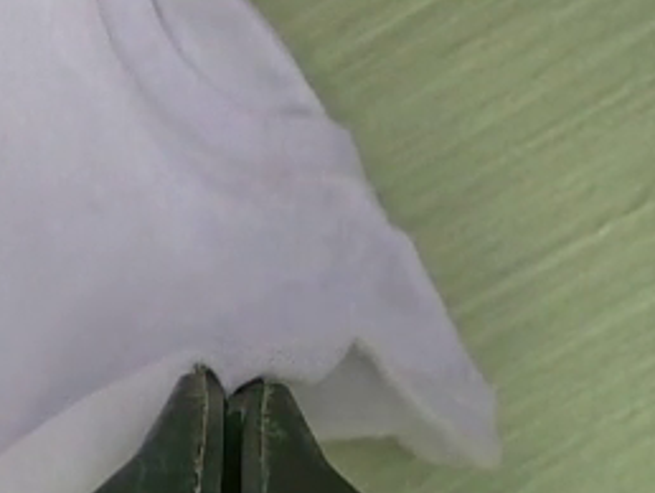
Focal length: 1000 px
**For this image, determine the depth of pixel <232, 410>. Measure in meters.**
0.132 meters

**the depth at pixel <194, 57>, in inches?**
14.4 inches

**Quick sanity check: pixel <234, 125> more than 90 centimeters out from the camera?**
no

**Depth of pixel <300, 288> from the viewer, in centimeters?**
34.9 centimeters

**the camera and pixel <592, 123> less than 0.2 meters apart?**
no

